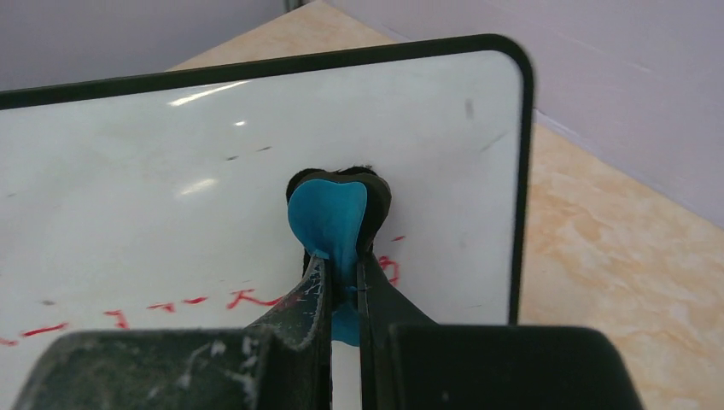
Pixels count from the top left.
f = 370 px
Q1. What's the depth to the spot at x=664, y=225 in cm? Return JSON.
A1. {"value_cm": 31.9}

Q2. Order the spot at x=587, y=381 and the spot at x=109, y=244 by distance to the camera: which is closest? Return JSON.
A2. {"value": "spot at x=587, y=381"}

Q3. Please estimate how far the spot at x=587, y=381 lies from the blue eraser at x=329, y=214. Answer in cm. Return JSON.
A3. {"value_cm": 10.1}

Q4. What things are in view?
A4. A dark-framed whiteboard with red marks, a blue and black object, a dark gripper, a tan marbled surface and pale walls.

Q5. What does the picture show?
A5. A gripper is holding a blue and black object against a whiteboard with red marks on it.

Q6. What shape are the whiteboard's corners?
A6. Rounded

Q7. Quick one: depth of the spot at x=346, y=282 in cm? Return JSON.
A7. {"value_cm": 11.8}

